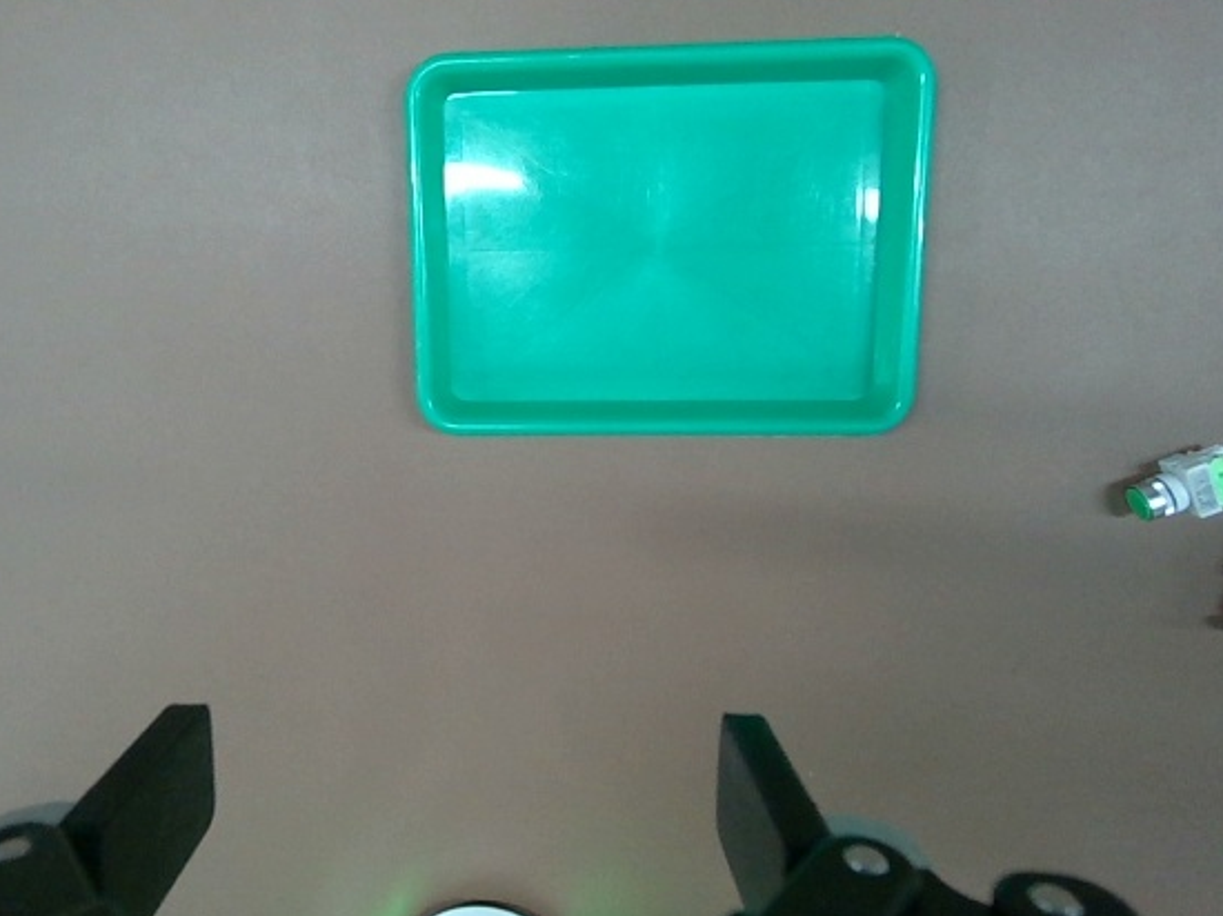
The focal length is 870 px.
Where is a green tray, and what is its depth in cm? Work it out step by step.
Location: (670, 239)
Opposite edges: (412, 235), (921, 235)
Size in pixels = 921 - 412 = 509 px
Physical size: about 33.6 cm
Distance = focal length * physical size / size in pixels = 870 * 33.6 / 509 = 57.4 cm
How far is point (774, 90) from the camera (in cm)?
56.6
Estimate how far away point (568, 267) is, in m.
0.60
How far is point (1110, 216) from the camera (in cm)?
56.6
